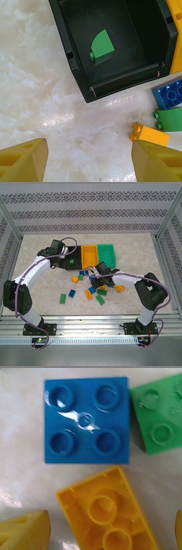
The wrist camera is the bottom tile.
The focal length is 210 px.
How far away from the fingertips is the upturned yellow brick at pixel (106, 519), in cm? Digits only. 0.3
